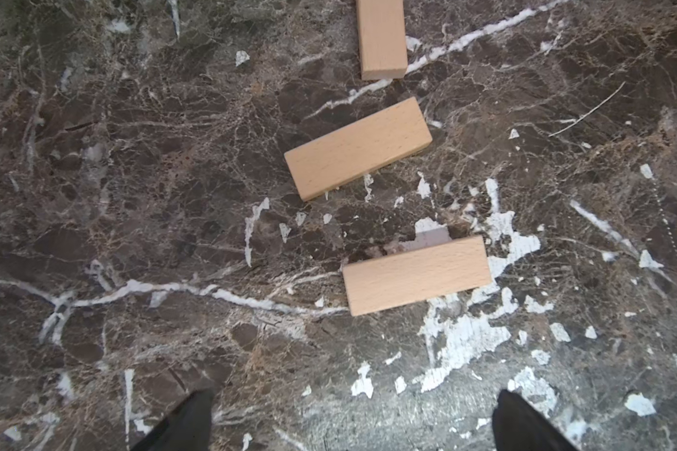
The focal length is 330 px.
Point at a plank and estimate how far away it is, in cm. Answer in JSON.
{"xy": [387, 281], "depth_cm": 19.8}
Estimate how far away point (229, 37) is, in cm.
21.8
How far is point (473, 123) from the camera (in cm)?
22.0
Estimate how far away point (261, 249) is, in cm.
21.1
